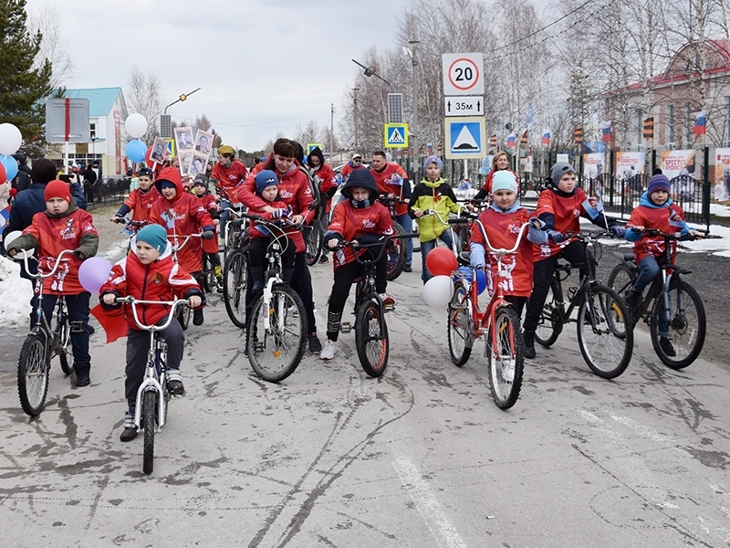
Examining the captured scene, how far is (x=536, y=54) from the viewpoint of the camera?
5300cm

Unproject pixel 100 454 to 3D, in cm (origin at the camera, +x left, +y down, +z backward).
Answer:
(173, 118, -536)

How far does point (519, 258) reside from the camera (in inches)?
278

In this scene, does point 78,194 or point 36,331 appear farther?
point 78,194

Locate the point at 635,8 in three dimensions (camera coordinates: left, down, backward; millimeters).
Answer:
(-10213, -10006, -30938)

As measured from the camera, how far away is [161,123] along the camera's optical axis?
41.9 meters

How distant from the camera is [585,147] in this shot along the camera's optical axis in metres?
42.6

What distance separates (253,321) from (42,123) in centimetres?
3868

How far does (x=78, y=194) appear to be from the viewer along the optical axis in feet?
41.2

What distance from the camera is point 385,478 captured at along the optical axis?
4.86 metres

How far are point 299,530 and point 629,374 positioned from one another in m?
4.17

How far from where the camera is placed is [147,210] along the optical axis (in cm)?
946

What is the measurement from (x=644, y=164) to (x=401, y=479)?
20.6 meters

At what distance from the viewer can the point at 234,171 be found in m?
13.7

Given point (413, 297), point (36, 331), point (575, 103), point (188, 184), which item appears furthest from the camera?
point (575, 103)

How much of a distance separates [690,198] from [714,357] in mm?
13388

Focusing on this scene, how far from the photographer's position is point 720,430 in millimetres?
5781

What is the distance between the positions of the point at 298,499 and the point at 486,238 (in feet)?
10.1

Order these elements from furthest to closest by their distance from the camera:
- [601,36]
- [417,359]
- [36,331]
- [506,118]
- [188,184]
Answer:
[506,118]
[601,36]
[188,184]
[417,359]
[36,331]

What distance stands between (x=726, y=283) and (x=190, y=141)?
1491 cm

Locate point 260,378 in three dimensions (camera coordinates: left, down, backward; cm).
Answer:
(91, 91, -715)

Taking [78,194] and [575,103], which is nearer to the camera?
[78,194]

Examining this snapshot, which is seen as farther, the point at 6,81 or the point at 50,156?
the point at 50,156
